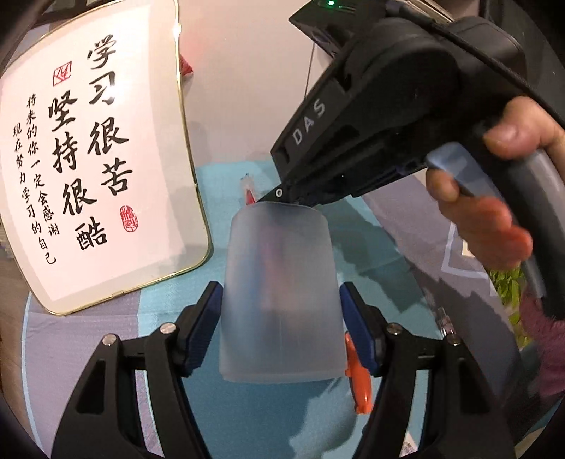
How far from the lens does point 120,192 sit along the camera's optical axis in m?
0.12

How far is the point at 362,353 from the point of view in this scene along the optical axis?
0.246 ft

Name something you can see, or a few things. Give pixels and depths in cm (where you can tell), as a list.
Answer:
- teal cloth [357,247]: 20.6 cm
- frosted plastic cup [280,300]: 9.6 cm
- gold-framed calligraphy board [95,159]
- red pen [249,194]: 23.0 cm

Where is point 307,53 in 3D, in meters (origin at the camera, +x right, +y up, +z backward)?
(0.047, 0.346, -0.318)

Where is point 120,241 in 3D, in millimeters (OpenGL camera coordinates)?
(-120, -8, -126)

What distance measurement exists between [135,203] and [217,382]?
5.31 inches

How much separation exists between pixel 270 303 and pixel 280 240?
1.33 inches

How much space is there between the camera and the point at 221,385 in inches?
4.44

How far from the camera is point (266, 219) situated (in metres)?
0.12

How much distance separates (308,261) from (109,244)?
142 mm

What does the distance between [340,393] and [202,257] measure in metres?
0.15

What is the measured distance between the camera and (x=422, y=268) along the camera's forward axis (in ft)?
0.64

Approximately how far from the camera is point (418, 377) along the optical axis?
0.394 feet

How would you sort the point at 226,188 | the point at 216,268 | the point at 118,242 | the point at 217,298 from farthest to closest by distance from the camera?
the point at 226,188 > the point at 216,268 > the point at 118,242 > the point at 217,298

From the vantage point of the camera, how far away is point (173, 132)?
0.12 meters

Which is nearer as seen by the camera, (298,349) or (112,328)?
(298,349)

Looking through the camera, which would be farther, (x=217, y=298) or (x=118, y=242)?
(x=118, y=242)

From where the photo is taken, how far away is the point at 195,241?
0.520ft
